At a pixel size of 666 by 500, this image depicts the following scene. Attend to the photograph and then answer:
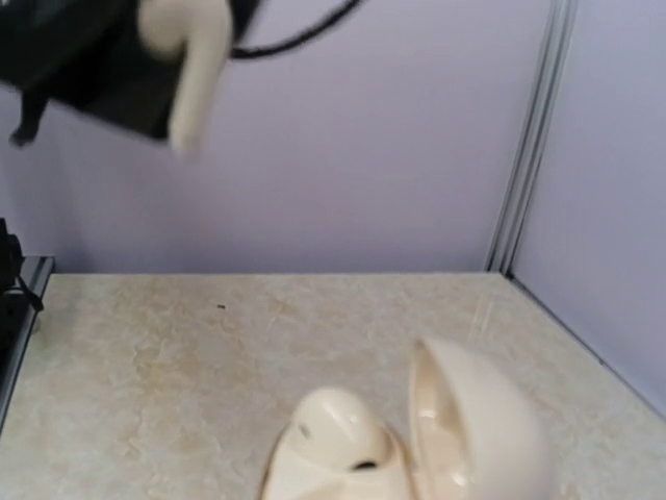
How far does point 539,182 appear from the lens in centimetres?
86.1

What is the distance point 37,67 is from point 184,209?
66.5 cm

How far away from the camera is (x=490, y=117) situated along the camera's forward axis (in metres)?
0.823

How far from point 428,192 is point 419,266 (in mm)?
136

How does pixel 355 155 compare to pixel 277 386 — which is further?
pixel 355 155

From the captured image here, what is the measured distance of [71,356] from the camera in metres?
0.522

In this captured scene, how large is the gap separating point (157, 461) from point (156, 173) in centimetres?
41.1

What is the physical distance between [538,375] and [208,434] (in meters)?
0.400

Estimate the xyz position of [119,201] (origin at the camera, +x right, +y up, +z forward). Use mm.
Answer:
(-289, 67, 705)

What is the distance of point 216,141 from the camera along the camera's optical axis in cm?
70.8

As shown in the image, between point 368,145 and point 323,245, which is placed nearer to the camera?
point 368,145

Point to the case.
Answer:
[416,442]

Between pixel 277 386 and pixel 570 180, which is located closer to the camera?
pixel 277 386

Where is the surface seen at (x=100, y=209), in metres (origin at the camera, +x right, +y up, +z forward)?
(-0.315, 0.056, 0.702)

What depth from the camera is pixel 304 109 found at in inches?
28.59

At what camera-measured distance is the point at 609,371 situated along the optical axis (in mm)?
648

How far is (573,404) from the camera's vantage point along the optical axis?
57.1cm

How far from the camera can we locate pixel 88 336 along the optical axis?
21.94 inches
